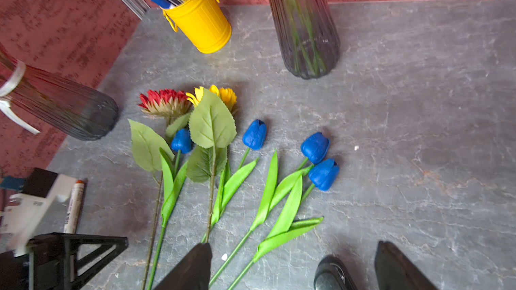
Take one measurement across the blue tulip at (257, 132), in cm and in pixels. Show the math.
Real size ~ 4.4 cm
Opposite edges: (248, 147), (264, 123)
Size in the image = sqrt((264 - 248)**2 + (147 - 123)**2) = 29 px
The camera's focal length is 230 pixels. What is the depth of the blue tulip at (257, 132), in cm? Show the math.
Depth = focal length * real size / size in the image = 230 * 4.4 / 29 = 34.9 cm
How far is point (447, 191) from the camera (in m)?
0.285
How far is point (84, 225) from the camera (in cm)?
42.5
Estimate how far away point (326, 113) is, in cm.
37.5
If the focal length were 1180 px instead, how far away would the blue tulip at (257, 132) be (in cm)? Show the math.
Depth = focal length * real size / size in the image = 1180 * 4.4 / 29 = 179.0 cm
